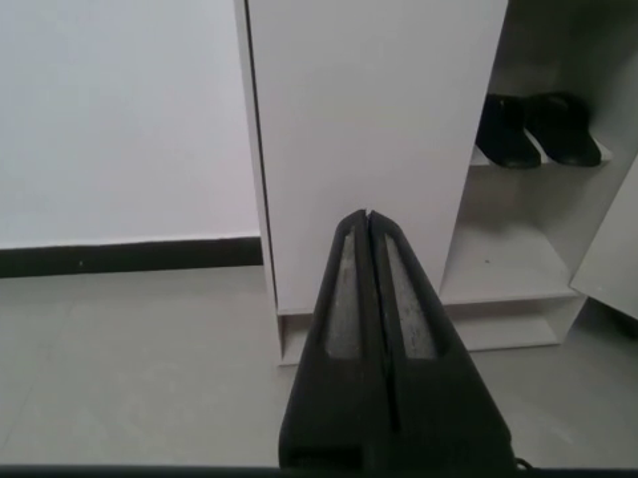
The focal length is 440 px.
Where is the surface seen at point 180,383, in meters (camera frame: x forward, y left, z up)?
(0.787, 0.248, -0.259)

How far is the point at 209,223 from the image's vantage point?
91.9 cm

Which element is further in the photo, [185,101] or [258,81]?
[185,101]

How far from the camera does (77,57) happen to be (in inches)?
27.97

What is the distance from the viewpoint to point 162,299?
915 millimetres

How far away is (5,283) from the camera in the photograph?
95.7 centimetres

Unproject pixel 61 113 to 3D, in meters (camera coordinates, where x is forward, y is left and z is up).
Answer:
(0.761, 0.439, 0.215)

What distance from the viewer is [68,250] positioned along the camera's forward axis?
3.028 feet

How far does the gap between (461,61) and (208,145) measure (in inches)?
19.70

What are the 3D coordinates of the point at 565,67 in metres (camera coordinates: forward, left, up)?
(0.749, -0.431, 0.300)

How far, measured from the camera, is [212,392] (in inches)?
30.49

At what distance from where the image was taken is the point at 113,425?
742 mm

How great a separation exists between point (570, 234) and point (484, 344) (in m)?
0.25

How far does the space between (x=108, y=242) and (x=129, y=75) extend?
0.36 meters

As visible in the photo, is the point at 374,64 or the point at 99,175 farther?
the point at 99,175

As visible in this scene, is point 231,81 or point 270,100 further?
point 231,81

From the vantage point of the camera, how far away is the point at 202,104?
767mm

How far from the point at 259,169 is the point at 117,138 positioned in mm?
424

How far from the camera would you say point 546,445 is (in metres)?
0.71

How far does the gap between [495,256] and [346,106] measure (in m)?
0.47

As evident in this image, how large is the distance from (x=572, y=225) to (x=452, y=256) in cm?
21.2
